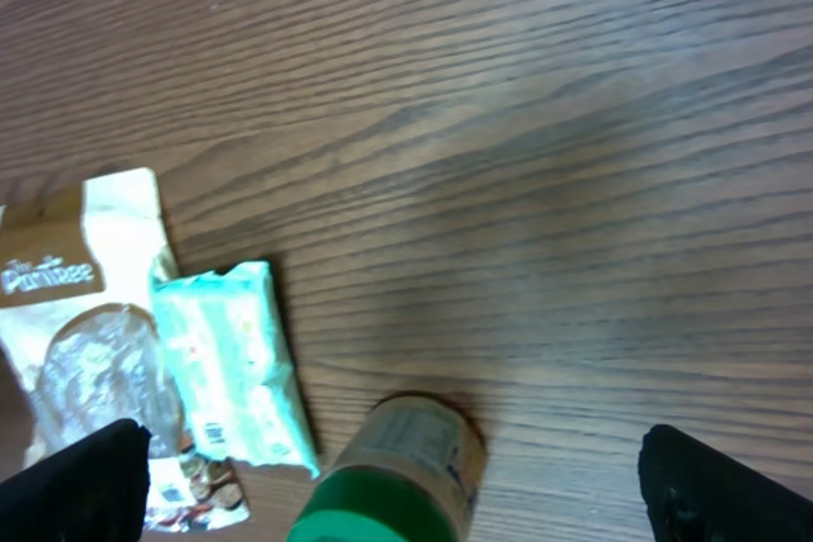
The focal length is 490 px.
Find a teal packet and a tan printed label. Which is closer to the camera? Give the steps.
Teal packet: at (216, 309), depth ≈ 24.1 cm
Tan printed label: at (44, 268), depth ≈ 27.6 cm
Compare the depths: 24.1 < 27.6
Closer: teal packet
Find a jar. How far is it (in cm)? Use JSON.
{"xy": [396, 494], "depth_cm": 18.3}
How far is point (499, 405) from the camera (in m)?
0.24
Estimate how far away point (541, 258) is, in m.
0.21
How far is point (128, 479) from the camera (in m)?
0.09
